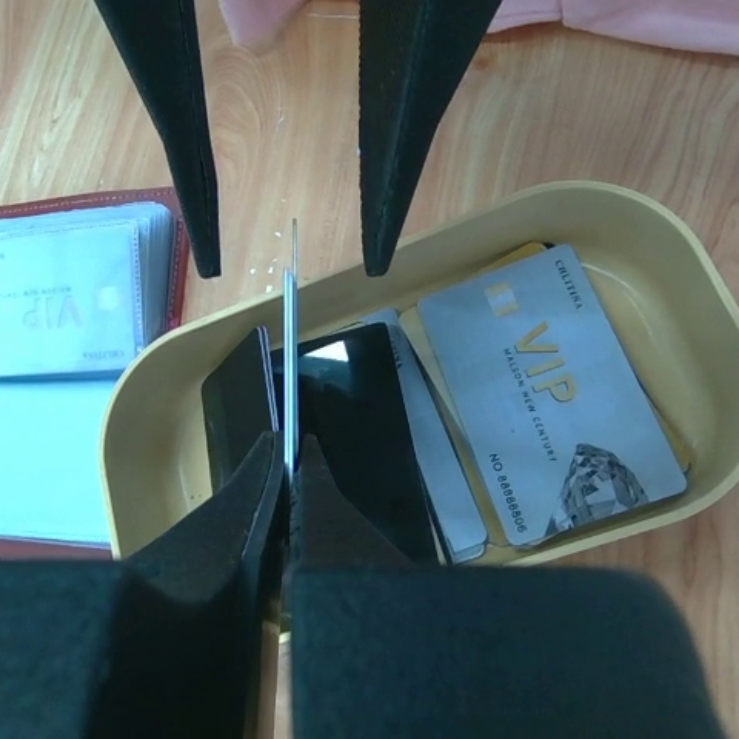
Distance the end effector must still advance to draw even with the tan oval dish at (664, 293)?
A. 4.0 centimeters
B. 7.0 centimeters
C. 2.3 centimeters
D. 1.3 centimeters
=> B
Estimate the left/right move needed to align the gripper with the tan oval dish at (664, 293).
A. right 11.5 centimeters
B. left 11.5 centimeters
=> A
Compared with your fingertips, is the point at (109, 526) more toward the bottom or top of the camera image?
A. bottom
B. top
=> A
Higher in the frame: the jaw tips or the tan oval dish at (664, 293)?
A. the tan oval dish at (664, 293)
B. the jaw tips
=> A
